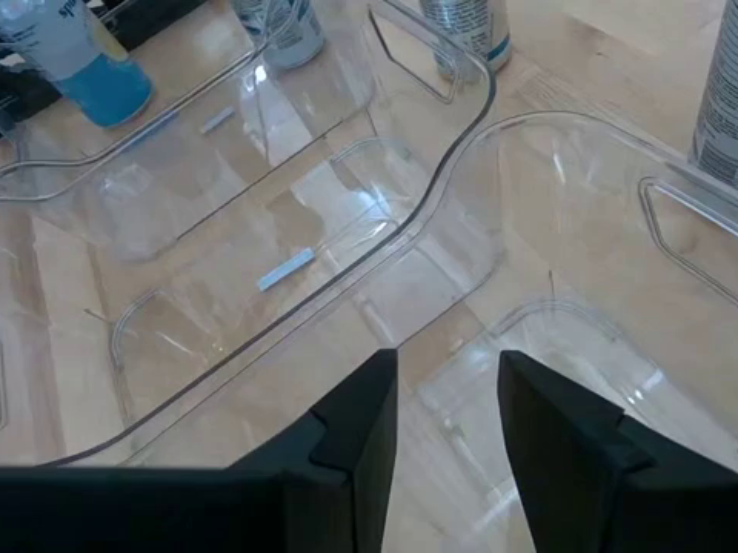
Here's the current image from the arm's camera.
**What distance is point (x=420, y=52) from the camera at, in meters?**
Roughly 0.371 m

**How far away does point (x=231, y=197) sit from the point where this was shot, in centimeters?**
Roughly 36.2 cm

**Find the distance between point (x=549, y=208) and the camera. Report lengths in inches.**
Roughly 10.4 in

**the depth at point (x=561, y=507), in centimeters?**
Roughly 7.1 cm

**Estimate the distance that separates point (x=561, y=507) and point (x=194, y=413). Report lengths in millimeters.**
Roughly 247 mm

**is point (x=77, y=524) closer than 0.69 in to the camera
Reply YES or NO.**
NO

